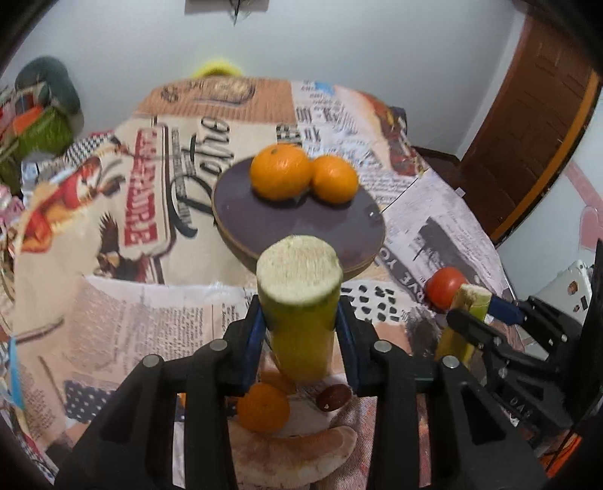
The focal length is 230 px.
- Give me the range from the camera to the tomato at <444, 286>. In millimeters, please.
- 214 mm.
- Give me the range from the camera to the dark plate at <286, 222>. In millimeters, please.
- 246 mm.
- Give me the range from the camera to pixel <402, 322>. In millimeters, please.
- 213 mm.
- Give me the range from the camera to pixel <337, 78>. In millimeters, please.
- 1103 mm.
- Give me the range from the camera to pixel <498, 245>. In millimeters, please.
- 1002 mm.
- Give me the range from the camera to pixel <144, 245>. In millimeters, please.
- 190 mm.
